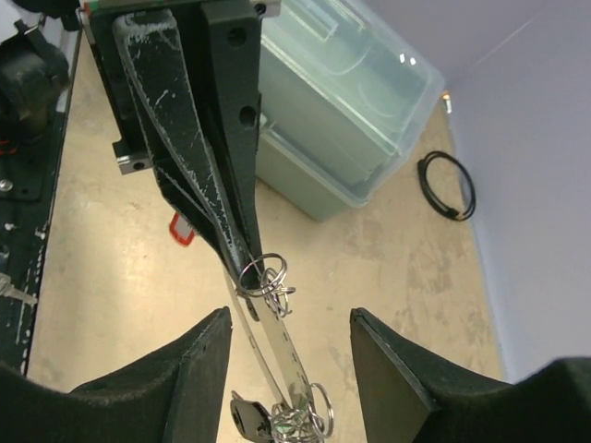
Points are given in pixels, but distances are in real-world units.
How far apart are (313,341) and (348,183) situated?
8.83 inches

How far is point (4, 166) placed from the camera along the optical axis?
462mm

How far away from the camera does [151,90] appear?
0.505 feet

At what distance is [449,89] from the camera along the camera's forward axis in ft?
3.031

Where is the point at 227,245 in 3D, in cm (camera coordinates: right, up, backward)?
(-3.1, -1.1, -18.4)

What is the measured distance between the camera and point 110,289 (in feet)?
1.555

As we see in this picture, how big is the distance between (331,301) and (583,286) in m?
0.400

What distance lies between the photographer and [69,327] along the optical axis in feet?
1.452

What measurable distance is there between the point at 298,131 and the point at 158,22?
1.199ft

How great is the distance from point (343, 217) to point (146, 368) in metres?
0.590

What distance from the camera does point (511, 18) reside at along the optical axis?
751 millimetres

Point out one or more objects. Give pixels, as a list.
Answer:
- red tag [182, 229]
- flat silvery strip [271, 346]

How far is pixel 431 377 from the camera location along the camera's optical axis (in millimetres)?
71

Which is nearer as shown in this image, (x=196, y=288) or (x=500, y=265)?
(x=196, y=288)

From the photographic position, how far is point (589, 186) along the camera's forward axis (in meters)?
0.632

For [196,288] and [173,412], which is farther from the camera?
[196,288]

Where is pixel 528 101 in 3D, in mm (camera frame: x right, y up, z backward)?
(434, 225, -743)

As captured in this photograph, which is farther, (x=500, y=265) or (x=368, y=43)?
(x=500, y=265)
